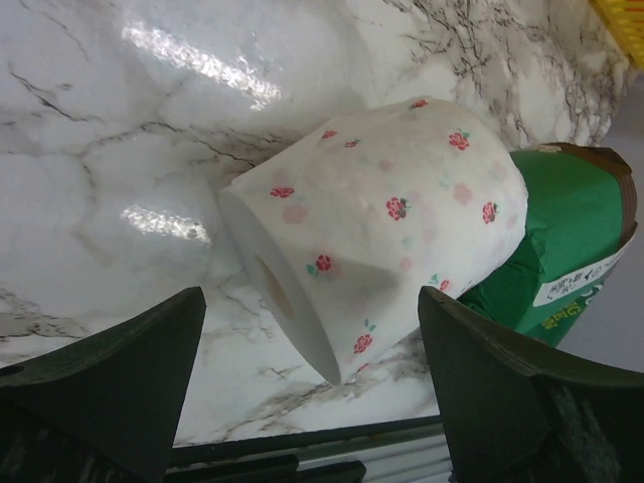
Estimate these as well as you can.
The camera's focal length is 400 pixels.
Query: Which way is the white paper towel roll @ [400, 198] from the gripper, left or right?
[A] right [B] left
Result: A
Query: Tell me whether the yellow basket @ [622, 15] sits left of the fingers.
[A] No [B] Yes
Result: A
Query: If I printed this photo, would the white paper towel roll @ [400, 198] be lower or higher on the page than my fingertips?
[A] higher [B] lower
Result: A
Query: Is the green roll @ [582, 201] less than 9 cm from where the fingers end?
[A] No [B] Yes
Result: A
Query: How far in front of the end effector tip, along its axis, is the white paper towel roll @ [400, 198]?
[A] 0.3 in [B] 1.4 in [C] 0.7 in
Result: B
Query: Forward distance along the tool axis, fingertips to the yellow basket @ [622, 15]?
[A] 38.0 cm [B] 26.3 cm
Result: B
